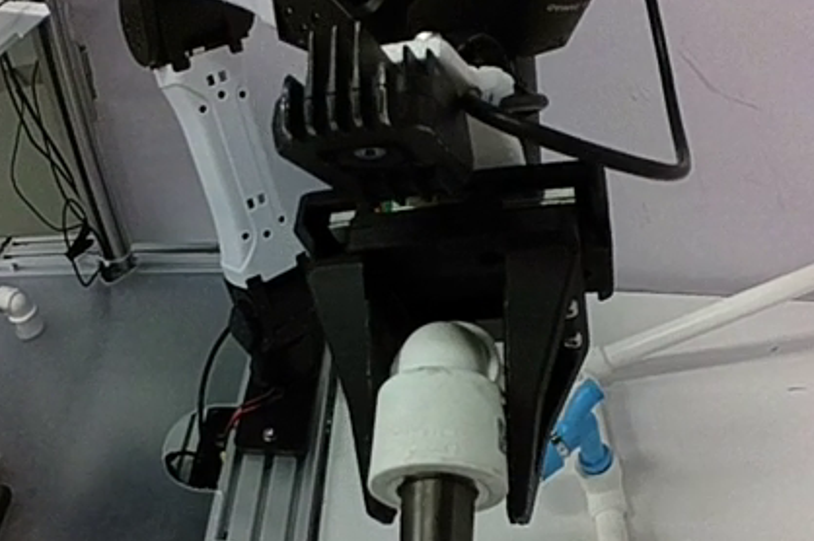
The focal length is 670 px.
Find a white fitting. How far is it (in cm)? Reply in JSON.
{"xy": [437, 407], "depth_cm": 17.3}
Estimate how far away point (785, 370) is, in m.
0.709
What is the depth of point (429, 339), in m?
0.191
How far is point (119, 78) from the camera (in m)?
0.644
